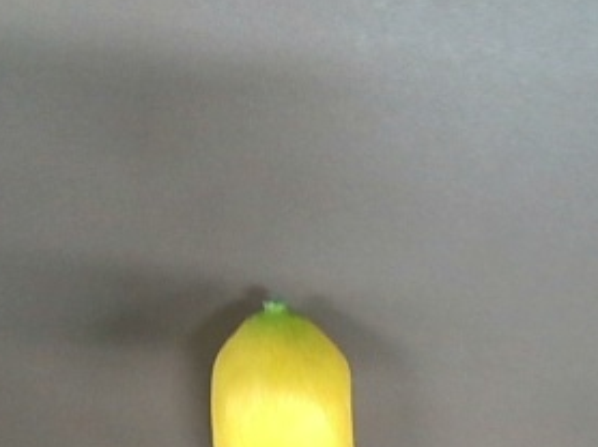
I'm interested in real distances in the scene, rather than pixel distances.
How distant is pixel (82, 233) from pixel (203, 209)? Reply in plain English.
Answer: Just about 5 centimeters.
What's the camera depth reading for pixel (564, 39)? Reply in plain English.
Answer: It's roughly 33 centimeters from the lens.
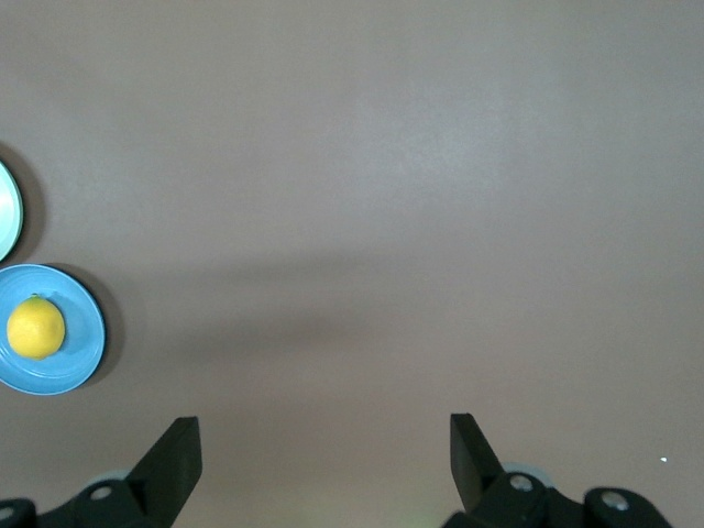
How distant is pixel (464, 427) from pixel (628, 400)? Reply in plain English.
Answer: Just about 63 centimeters.
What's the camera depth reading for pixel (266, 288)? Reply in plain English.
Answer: It's roughly 62 centimeters from the lens.
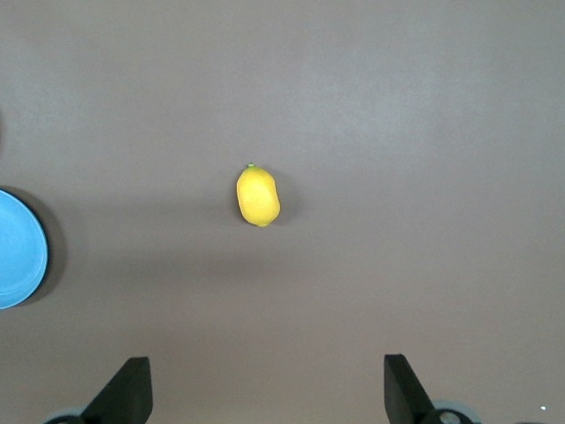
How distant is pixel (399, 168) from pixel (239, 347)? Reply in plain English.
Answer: Just about 39 centimeters.
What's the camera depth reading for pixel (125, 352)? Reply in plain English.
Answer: It's roughly 66 centimeters from the lens.
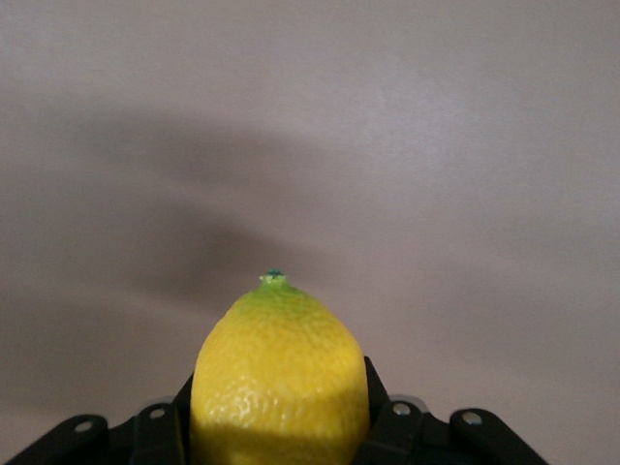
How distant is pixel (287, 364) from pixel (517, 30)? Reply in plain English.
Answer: Just about 29 centimeters.
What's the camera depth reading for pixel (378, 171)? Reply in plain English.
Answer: It's roughly 29 centimeters from the lens.
